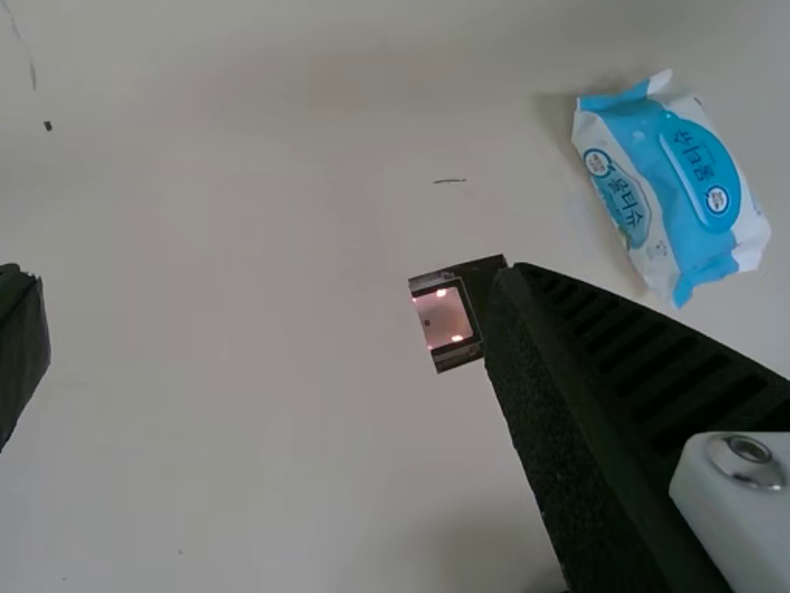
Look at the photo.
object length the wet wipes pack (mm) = 134
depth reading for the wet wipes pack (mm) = 367
